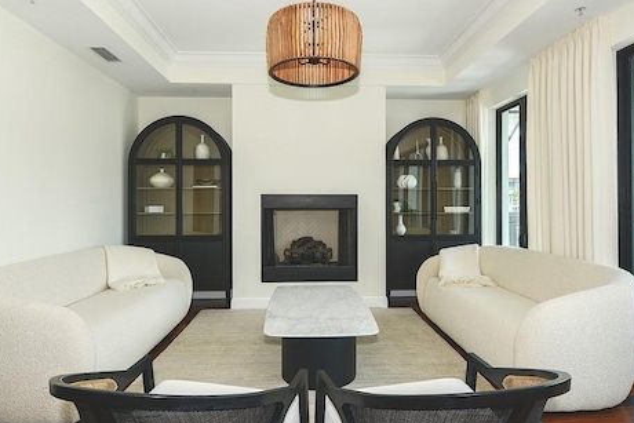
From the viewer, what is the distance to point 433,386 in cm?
178

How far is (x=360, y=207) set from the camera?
4896mm

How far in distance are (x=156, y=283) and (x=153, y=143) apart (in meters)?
1.80

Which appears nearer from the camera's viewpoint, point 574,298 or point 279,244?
point 574,298

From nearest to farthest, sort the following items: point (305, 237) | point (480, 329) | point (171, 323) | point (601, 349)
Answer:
point (601, 349), point (480, 329), point (171, 323), point (305, 237)

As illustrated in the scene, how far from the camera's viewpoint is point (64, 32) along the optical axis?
328cm

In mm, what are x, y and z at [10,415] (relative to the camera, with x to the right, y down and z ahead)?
(-1529, 1014, 2270)

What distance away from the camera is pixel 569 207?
3312mm

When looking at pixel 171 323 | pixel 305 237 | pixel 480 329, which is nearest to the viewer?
pixel 480 329

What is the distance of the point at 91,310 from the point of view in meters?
3.01

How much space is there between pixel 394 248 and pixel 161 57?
3.18 metres

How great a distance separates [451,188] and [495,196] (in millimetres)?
568

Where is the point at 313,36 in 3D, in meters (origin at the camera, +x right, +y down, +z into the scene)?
(-0.02, -0.94, 2.34)

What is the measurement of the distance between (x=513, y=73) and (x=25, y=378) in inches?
183

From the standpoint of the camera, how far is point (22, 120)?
123 inches

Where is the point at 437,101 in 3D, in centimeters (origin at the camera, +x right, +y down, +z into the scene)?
(156, -143, 568)

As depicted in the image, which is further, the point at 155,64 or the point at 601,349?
the point at 155,64

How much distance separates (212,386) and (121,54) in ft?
10.3

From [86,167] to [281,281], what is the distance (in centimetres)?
221

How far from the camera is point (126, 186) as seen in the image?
4.94 metres

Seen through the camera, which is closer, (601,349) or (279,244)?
(601,349)

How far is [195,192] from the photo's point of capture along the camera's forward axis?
4977 mm

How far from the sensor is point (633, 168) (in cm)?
300
